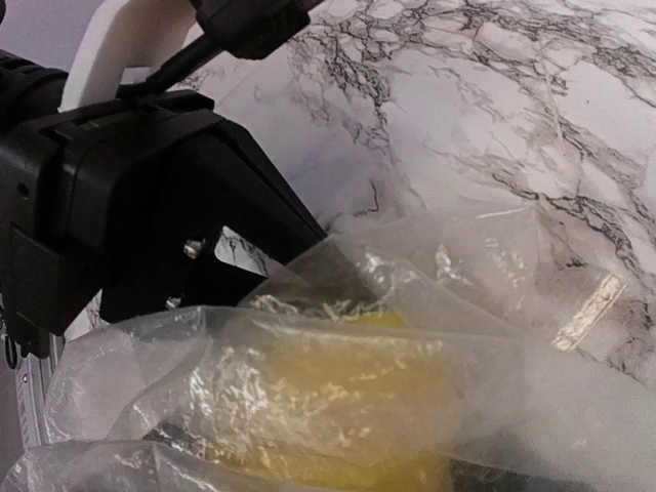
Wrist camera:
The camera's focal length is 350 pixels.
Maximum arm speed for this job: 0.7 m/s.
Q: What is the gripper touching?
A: It appears to be touching a clear plastic bag.
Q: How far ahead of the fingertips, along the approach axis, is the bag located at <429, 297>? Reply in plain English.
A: The fingertips would draw level with the bag located at <429, 297> after a forward move of 32 millimeters.
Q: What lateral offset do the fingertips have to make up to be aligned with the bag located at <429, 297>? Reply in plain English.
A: I need to move sideways to line up with the bag located at <429, 297>, and the move is 36 millimeters to the right.
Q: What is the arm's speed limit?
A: The arm's speed limit is 0.7 m/s.
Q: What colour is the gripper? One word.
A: Black
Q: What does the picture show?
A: A black robot gripper is at a clear plastic bag with something yellow inside, on a white marble-patterned surface with dark veins.
